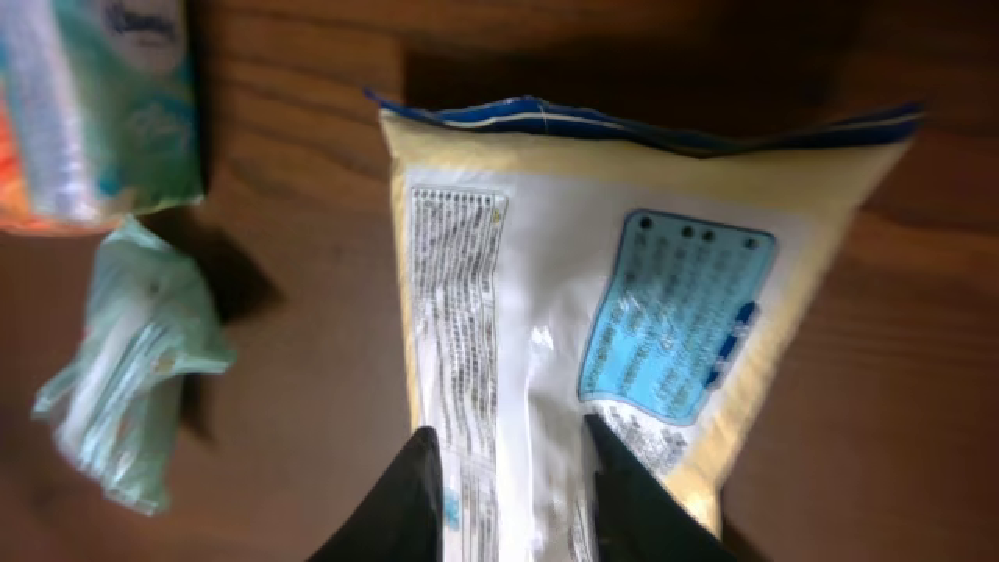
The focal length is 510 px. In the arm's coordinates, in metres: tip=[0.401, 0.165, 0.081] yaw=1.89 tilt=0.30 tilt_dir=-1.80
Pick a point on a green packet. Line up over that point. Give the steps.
Green packet: pixel (110, 400)
Spot straight below the gripper: (539, 363)
Offset right in the picture ≈ -0.167 m
Offset up in the picture ≈ -0.040 m
Picture right, in the arm's axes = (cos(yaw), sin(yaw)) = (cos(1.89), sin(1.89)) = (-0.314, 0.949)
Picture up, in the arm's axes = (-sin(yaw), cos(yaw)) = (-0.949, -0.314)
Move = offset right × picture right + offset up × picture up = -0.167 × (-0.314, 0.949) + (-0.040) × (-0.949, -0.314) = (0.090, -0.146) m
New position = tip + move = (0.401, 0.165) + (0.090, -0.146) = (0.491, 0.019) m
Length of the move = √(0.090² + (-0.146)²) = 0.172 m
Lined up already (within 0.02 m)? 0.172 ≥ 0.02, so no
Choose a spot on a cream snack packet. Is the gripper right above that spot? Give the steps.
Cream snack packet: pixel (615, 258)
Spot straight below the gripper: (539, 363)
Offset right in the picture ≈ 0.019 m
Offset up in the picture ≈ 0.032 m
Picture right, in the arm's axes = (cos(yaw), sin(yaw)) = (cos(1.89), sin(1.89)) = (-0.314, 0.949)
Picture up, in the arm's axes = (-sin(yaw), cos(yaw)) = (-0.949, -0.314)
Move = offset right × picture right + offset up × picture up = 0.019 × (-0.314, 0.949) + 0.032 × (-0.949, -0.314) = (-0.036, 0.008) m
New position = tip + move = (0.401, 0.165) + (-0.036, 0.008) = (0.365, 0.173) m
Length of the move = √((-0.036)² + 0.008²) = 0.037 m
Lined up (within 0.02 m)? 0.037 ≥ 0.02, so no
